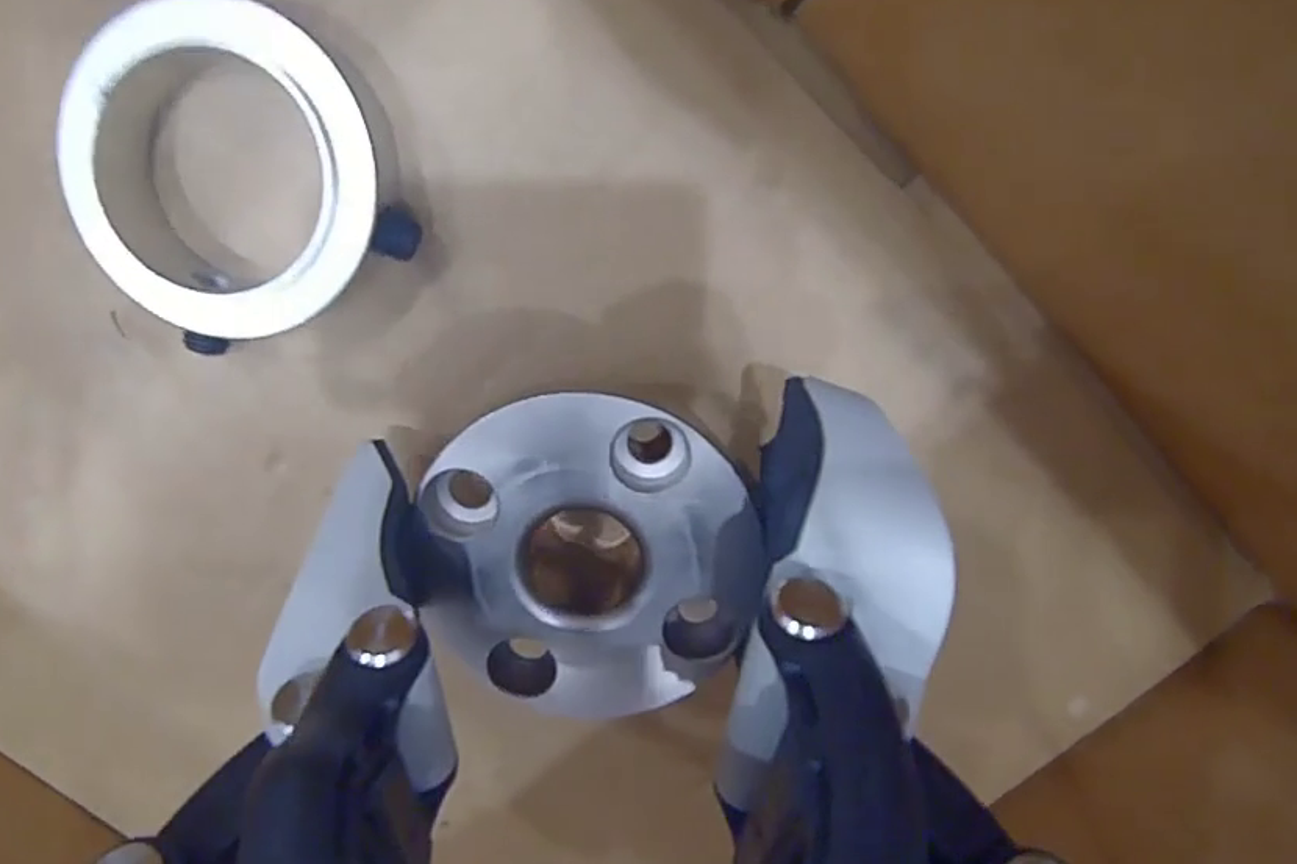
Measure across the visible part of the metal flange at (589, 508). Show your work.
Real size ≈ 5.1 cm
Edges: (585, 393), (599, 718)
Size in pixels = √((599 - 585)² + (718 - 393)²) = 325 px
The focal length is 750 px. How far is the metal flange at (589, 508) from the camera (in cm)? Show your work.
Distance = focal length × real size / size in pixels = 750 × 5.1 / 325 = 11.8 cm
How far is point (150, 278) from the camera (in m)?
0.112
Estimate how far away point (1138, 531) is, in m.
0.136
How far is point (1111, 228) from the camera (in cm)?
8.9
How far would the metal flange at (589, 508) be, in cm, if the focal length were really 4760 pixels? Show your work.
Distance = focal length × real size / size in pixels = 4760 × 5.1 / 325 = 74.7 cm
